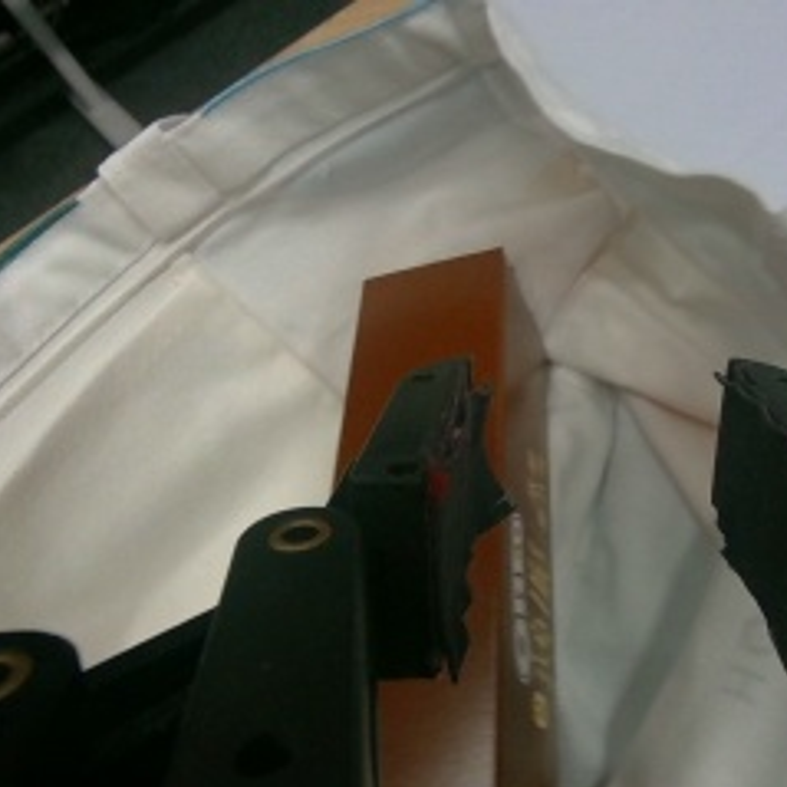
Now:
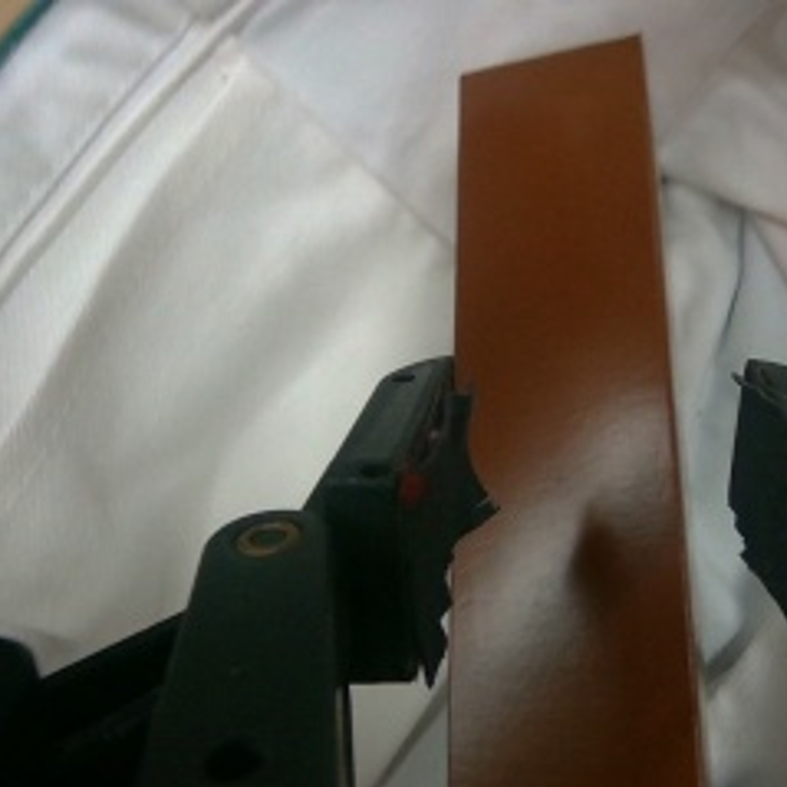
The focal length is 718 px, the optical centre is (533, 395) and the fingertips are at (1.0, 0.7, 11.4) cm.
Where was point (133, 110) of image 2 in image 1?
[97, 308]
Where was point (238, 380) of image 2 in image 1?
[160, 534]
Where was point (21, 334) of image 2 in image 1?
out of view
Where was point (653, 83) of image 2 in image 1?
[527, 285]
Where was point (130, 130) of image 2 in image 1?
[93, 323]
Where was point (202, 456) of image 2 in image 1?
[123, 601]
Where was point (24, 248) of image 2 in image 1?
out of view
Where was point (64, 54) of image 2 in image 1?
[47, 267]
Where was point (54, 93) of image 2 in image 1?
[33, 295]
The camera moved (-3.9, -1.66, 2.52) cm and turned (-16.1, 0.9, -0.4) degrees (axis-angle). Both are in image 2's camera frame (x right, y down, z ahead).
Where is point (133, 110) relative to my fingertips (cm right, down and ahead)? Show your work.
Same point in image 1: (97, 308)
Lens distortion: small
With the camera's turn undone = (97, 308) rotated by (16.1, -0.9, 0.4) degrees = (47, 84)
Disparity in x = 47 - 133 = -86 px
Pixels from centre = 47 - 533 = -486 px
Depth = (focal length × move right - pixels from centre × move ahead) / disparity = (718 × (-3.9) - (-486) × 2.52) / (-86) = (-2800.2 - (-1224.72)) / (-86) = -1575.48 / (-86) = 18.3 cm
Right of the camera ≈ -10.3 cm
Down from the camera ≈ -7.4 cm
From the fingertips = (right, down, depth) - fingertips = (-10.3, -7.4, 18.3) - (1.0, 0.7, 11.4) = (-11.3, -8.1, 6.9) cm
Between the fingers? no
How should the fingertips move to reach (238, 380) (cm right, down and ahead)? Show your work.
Same point in image 1: (160, 534)
Lens distortion: small
With the camera's turn undone = (160, 534) rotated by (16.1, -0.9, 0.4) degrees = (151, 328)
Disparity in x = 151 - 238 = -87 px
Pixels from centre = 151 - 533 = -382 px
Depth = (focal length × move right - pixels from centre × move ahead) / disparity = (718 × (-3.9) - (-382) × 2.52) / (-87) = (-2800.2 - (-962.64)) / (-87) = -1837.56 / (-87) = 21.1 cm
Right of the camera = (x - centre x) × depth / focal length = (238 - 533) × 21.1 / 718 = -8.7 cm
Down from the camera = (y - centre y) × depth / focal length = (380 - 395) × 21.1 / 718 = -0.4 cm
From the fingertips = (right, down, depth) - fingertips = (-8.7, -0.4, 21.1) - (1.0, 0.7, 11.4) = (-9.7, -1.1, 9.7) cm
Between the fingers? no
